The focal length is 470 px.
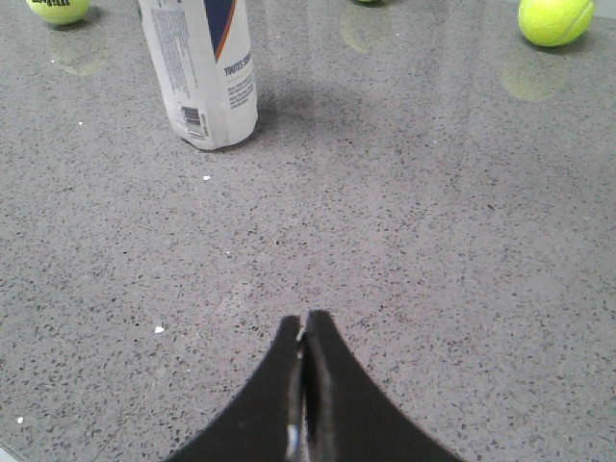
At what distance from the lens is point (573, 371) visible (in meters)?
0.252

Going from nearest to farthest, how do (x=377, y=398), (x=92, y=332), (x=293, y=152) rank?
(x=377, y=398)
(x=92, y=332)
(x=293, y=152)

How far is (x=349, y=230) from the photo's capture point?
1.068 feet

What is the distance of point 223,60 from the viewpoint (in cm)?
33.6

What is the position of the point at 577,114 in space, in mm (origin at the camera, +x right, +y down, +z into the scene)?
(234, -91, 409)

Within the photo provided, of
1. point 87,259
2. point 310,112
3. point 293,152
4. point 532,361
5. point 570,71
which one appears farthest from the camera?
point 570,71

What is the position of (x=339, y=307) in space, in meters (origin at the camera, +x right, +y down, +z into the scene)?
(0.021, 0.052, 0.283)

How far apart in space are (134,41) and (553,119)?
0.433 meters

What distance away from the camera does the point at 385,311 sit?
28.0 cm

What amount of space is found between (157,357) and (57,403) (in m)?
0.053

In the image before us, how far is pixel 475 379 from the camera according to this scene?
0.250m

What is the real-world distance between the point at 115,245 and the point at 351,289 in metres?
0.163

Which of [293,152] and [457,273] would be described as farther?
[293,152]

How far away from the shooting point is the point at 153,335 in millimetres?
275

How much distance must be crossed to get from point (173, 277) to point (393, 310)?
0.139 metres

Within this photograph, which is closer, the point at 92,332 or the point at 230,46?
the point at 92,332

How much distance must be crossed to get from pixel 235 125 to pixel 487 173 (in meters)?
0.199

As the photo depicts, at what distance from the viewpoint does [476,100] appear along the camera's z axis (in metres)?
0.428

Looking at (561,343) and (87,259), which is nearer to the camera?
(561,343)

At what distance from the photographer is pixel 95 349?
27.0 centimetres

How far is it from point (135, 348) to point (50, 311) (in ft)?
0.208

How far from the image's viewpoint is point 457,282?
0.293 meters

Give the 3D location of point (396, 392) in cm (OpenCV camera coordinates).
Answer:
(4.7, 8.9, 24.7)
